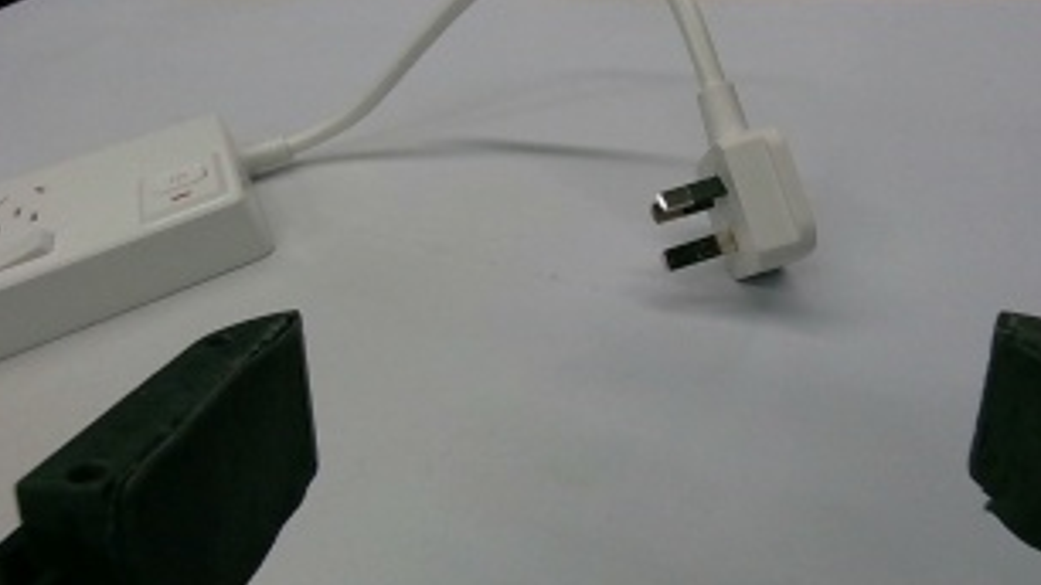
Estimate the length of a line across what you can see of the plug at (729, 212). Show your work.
Real size ≈ 3.6 cm
Edge pixels: (707, 154), (753, 274)
Size in pixels = √((753 - 707)² + (274 - 154)²) = 129 px
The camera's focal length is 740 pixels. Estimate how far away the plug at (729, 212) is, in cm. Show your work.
Depth = focal length × real size / size in pixels = 740 × 3.6 / 129 = 20.7 cm
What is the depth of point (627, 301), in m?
0.217
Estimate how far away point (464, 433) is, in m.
0.188
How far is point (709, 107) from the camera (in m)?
0.207
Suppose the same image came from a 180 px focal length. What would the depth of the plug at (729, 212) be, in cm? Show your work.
Depth = focal length × real size / size in pixels = 180 × 3.6 / 129 = 5.0 cm
